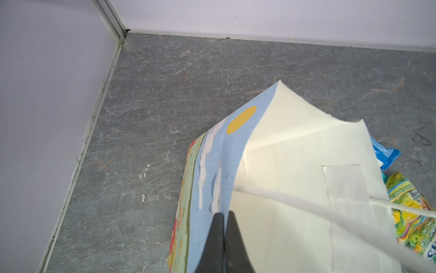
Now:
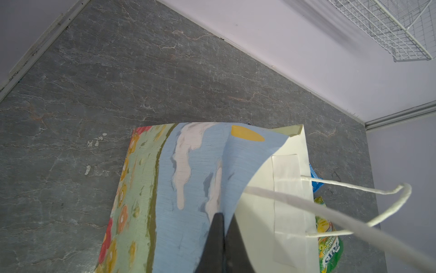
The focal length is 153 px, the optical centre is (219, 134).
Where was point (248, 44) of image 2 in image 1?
[256, 29]
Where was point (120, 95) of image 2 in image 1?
[152, 129]
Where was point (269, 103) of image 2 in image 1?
[297, 82]
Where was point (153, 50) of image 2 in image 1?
[168, 79]
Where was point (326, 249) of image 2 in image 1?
[425, 240]
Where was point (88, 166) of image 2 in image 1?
[142, 195]
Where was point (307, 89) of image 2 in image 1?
[345, 45]
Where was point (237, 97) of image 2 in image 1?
[257, 89]
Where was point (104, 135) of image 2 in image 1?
[148, 166]
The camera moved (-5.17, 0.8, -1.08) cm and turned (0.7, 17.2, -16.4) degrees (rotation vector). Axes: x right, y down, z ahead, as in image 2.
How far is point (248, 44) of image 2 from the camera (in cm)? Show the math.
In image 1: (256, 29)
Lens distortion: small, but non-square pixels can throw off triangulation
Estimated depth: about 54.2 cm
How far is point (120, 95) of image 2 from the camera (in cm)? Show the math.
In image 1: (152, 129)
Lens distortion: small
Without the rotation = (152, 129) rotated by (-0.7, -17.2, 16.4) degrees = (93, 100)
Parallax in x = 93 - 120 = -27 px
Pixels from centre = 93 - 219 = -126 px
Depth = (focal length * move right - pixels from centre * move ahead) / parallax = (153 * (-5.17) - (-126) * (-1.08)) / (-27) = (-791.01 - 136.08) / (-27) = -927.09 / (-27) = 34.3 cm
